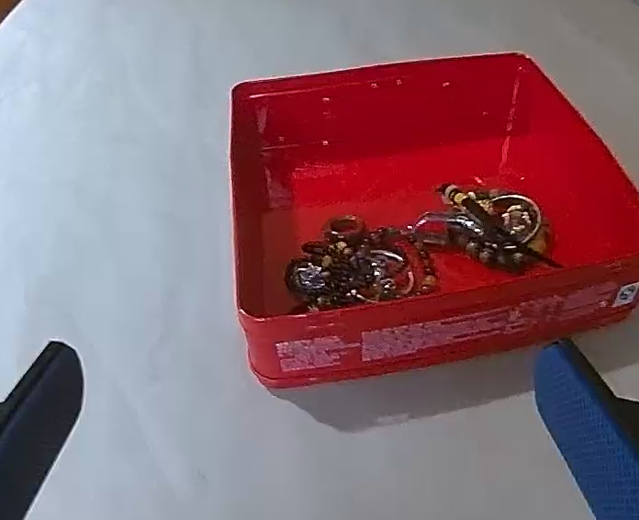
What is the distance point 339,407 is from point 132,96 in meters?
0.40

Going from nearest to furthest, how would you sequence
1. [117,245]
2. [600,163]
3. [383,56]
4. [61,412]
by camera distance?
[61,412] < [600,163] < [117,245] < [383,56]

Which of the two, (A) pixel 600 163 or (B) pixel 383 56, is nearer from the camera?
(A) pixel 600 163

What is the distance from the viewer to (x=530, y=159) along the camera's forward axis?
0.44 metres

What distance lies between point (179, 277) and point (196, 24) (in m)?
0.42

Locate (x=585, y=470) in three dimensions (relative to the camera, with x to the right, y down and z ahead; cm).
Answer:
(5.0, 4.1, 9.3)

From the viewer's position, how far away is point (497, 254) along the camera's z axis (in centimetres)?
36.4

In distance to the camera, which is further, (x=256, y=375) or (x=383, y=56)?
(x=383, y=56)

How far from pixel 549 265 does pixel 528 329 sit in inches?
2.72

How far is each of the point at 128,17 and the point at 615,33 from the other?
652mm

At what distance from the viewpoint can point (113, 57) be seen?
0.61m

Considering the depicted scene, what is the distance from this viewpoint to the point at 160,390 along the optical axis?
31.6cm

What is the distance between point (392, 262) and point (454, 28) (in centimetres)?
37.9

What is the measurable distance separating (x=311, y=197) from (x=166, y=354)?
16.4 cm

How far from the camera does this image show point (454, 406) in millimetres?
301

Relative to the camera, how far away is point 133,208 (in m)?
0.42

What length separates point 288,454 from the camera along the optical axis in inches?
11.34

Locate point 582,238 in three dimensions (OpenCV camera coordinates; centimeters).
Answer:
(19.0, -1.1, 37.5)

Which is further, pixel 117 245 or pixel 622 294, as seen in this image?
pixel 117 245

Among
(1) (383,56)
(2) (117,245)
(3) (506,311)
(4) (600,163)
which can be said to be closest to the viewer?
(3) (506,311)

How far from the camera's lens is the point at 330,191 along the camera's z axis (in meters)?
0.43

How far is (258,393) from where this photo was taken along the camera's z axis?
0.31 m

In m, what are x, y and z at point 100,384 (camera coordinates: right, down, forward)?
(-0.132, 0.079, 0.319)
